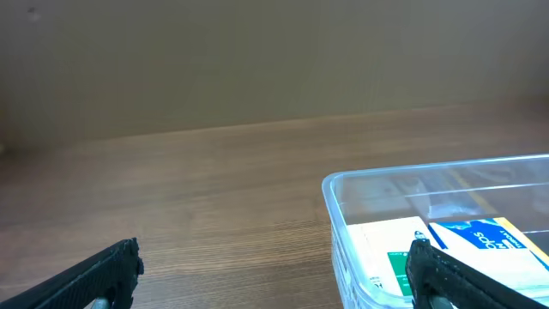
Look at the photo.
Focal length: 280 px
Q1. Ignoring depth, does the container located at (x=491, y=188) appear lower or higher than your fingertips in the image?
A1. In the image, the container located at (x=491, y=188) appears higher than the fingertips.

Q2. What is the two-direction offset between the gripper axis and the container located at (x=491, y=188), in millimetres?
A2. It's 227 mm to the right and 86 mm down in the gripper's frame.

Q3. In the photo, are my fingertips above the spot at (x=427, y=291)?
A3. Yes.

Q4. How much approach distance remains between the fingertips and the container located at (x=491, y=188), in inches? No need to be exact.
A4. 7 in more.

